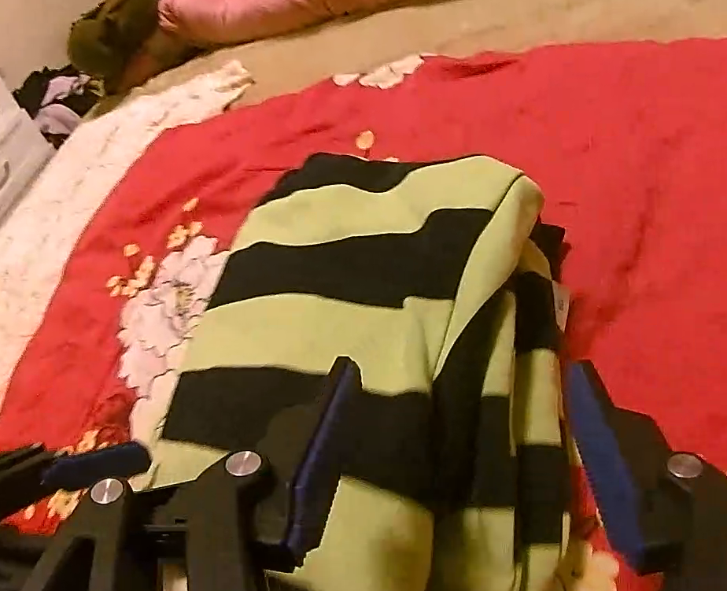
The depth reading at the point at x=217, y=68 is 77 cm.
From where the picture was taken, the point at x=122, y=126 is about 81 cm away.
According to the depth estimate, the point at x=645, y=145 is 26 cm from the camera.
